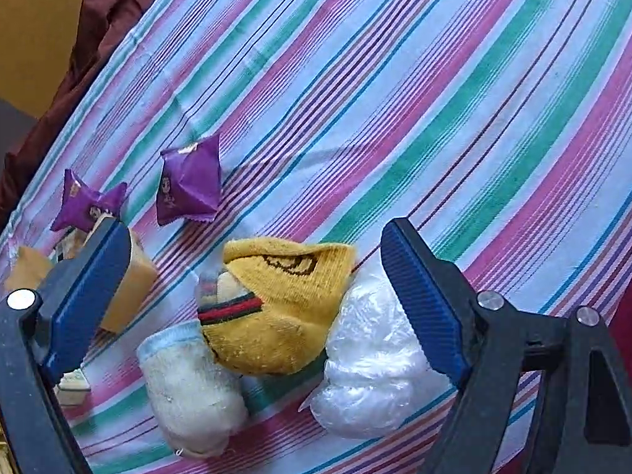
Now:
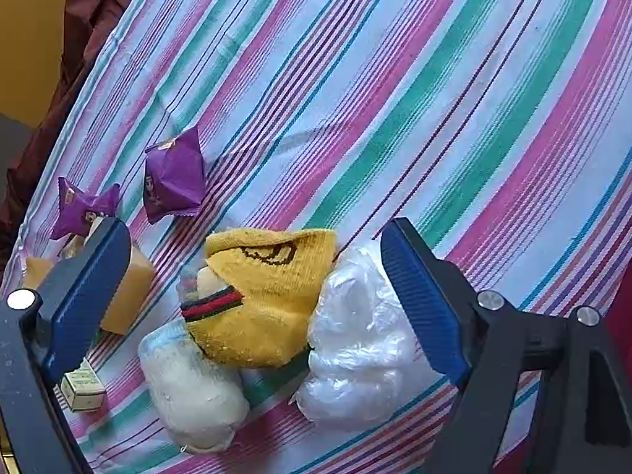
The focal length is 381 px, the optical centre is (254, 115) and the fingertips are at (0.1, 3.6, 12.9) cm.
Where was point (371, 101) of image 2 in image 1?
[397, 127]
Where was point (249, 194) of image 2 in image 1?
[266, 205]
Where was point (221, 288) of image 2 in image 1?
[241, 293]
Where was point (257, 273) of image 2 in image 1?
[278, 282]
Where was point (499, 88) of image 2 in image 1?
[518, 126]
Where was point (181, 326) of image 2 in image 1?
[192, 329]
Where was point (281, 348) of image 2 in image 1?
[295, 356]
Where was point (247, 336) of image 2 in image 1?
[263, 342]
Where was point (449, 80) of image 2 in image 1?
[473, 114]
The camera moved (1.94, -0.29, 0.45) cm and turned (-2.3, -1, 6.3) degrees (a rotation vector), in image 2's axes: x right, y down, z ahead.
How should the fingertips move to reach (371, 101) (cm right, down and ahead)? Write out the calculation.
Match in image 1: (397, 127)
Lens distortion: too large to triangulate
Estimated depth ~ 18.1 cm
Right of the camera ~ 5.8 cm
Down from the camera ~ -0.7 cm
Offset = (right, down, depth) - fingertips = (5.8, -0.7, 18.1) - (0.1, 3.6, 12.9) = (5.7, -4.3, 5.2) cm
Is that point where the fingertips would close? no
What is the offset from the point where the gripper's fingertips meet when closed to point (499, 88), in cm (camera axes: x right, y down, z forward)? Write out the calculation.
Match in image 1: (518, 126)
Lens distortion: too large to triangulate
Estimated depth ~ 13.8 cm
Right of the camera ~ 10.4 cm
Down from the camera ~ -1.1 cm
Offset = (right, down, depth) - fingertips = (10.4, -1.1, 13.8) - (0.1, 3.6, 12.9) = (10.3, -4.7, 0.9) cm
Is that point where the fingertips would close? no
